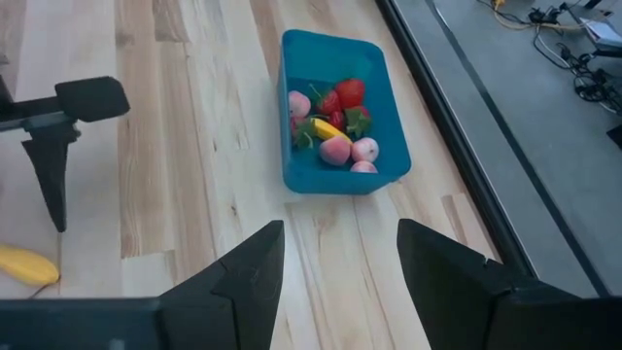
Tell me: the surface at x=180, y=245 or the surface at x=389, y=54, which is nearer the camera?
The surface at x=180, y=245
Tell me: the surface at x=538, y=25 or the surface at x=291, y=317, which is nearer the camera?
The surface at x=291, y=317
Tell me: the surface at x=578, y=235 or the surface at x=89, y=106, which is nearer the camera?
The surface at x=89, y=106
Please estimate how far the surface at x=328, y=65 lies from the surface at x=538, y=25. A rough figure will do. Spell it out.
Two hundred ninety-three centimetres
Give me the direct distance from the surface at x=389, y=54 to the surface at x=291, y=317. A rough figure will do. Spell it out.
Forty-one centimetres
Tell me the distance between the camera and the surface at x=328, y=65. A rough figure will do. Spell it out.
Forty-one centimetres
